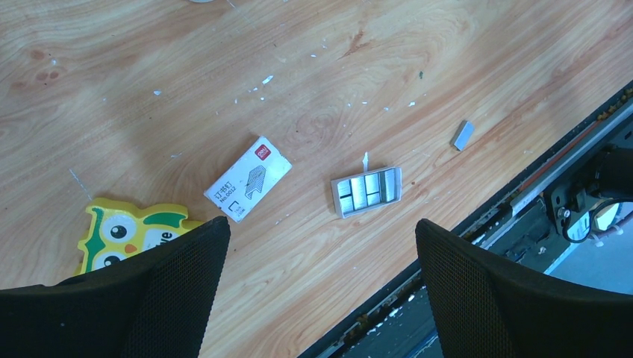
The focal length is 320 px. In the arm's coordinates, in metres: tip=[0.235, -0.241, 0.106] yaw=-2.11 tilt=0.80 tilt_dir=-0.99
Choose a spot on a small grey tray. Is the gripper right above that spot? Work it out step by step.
Small grey tray: at (368, 190)
Where the gripper would land: (273, 190)
Gap right in the image ≈ 0.083 m
Gap up in the image ≈ -0.008 m
Image right, in the arm's axes = (cos(yaw), sin(yaw)) = (cos(-2.11), sin(-2.11)) = (-0.513, -0.858)
Image up, in the arm's axes = (-sin(yaw), cos(yaw)) = (0.858, -0.513)
Move = gap right × image right + gap up × image up = 0.083 × (-0.513, -0.858) + (-0.008) × (0.858, -0.513) = (-0.049, -0.067) m
New position = tip + move = (0.235, -0.241) + (-0.049, -0.067) = (0.186, -0.308) m
Length of the move = √((-0.049)² + (-0.067)²) = 0.083 m
Lined up (within 0.02 m)? 0.083 ≥ 0.02, so no
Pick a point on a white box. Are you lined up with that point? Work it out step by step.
White box: at (247, 182)
Where the gripper would land: (273, 190)
Gap right in the image ≈ -0.018 m
Gap up in the image ≈ 0.007 m
Image right, in the arm's axes = (cos(yaw), sin(yaw)) = (cos(-2.11), sin(-2.11)) = (-0.513, -0.858)
Image up, in the arm's axes = (-sin(yaw), cos(yaw)) = (0.858, -0.513)
Move = gap right × image right + gap up × image up = -0.018 × (-0.513, -0.858) + 0.007 × (0.858, -0.513) = (0.015, 0.012) m
New position = tip + move = (0.235, -0.241) + (0.015, 0.012) = (0.250, -0.229) m
Length of the move = √(0.015² + 0.012²) = 0.019 m
Lined up (within 0.02 m)? 0.019 < 0.02, so yes
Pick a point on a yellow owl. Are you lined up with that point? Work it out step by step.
Yellow owl: at (128, 230)
Where the gripper would land: (273, 190)
Gap right in the image ≈ -0.089 m
Gap up in the image ≈ -0.018 m
Image right, in the arm's axes = (cos(yaw), sin(yaw)) = (cos(-2.11), sin(-2.11)) = (-0.513, -0.858)
Image up, in the arm's axes = (-sin(yaw), cos(yaw)) = (0.858, -0.513)
Move = gap right × image right + gap up × image up = -0.089 × (-0.513, -0.858) + (-0.018) × (0.858, -0.513) = (0.030, 0.086) m
New position = tip + move = (0.235, -0.241) + (0.030, 0.086) = (0.265, -0.155) m
Length of the move = √(0.030² + 0.086²) = 0.091 m
Lined up (within 0.02 m)? 0.091 ≥ 0.02, so no
